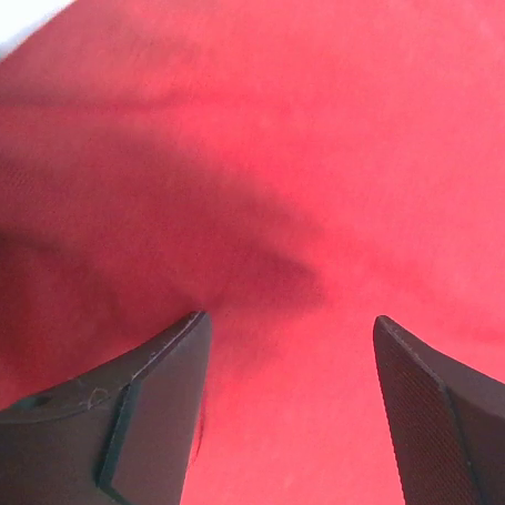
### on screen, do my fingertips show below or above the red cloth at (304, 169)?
below

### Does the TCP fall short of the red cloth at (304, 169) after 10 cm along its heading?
nope

